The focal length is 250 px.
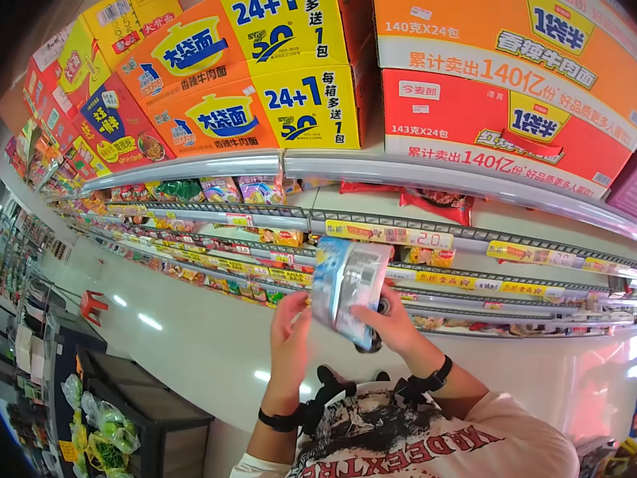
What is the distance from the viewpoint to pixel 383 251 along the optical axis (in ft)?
1.128

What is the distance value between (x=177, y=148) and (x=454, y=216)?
64.5 cm

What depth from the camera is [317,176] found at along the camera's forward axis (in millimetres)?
587

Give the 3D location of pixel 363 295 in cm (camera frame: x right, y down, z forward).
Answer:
(6.7, 8.4, 35.0)

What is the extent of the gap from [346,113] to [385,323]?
1.044 feet

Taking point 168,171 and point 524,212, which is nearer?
point 524,212

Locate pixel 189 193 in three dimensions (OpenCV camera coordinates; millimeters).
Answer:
(-354, -126, 594)

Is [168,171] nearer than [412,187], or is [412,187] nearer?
[412,187]

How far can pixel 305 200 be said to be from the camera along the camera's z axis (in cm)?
60.6

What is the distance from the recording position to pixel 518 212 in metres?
0.397

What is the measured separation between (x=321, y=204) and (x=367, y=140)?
0.762 ft

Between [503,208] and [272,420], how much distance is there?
609 mm

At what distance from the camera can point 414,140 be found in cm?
31.1

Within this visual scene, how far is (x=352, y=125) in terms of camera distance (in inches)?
12.98

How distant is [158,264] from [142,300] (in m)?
0.645

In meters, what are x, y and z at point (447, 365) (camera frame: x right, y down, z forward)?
(0.225, 0.225, 0.348)

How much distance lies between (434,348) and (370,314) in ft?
0.451

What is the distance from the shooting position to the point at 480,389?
0.310m

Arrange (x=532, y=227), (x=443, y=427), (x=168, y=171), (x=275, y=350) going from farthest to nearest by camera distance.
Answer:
(x=168, y=171)
(x=532, y=227)
(x=275, y=350)
(x=443, y=427)

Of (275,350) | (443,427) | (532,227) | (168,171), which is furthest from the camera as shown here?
(168,171)

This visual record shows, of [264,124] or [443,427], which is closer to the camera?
[443,427]

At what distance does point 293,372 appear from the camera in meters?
0.330

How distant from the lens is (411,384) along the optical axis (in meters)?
0.386
